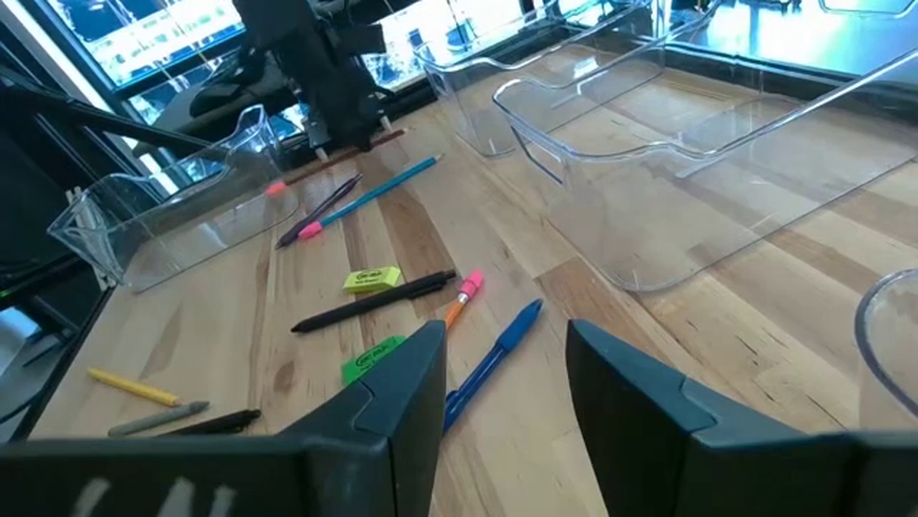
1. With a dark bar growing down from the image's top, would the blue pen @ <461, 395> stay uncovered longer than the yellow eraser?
Yes
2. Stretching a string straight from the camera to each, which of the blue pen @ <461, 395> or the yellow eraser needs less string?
The blue pen
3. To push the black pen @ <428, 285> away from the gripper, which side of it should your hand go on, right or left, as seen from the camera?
Right
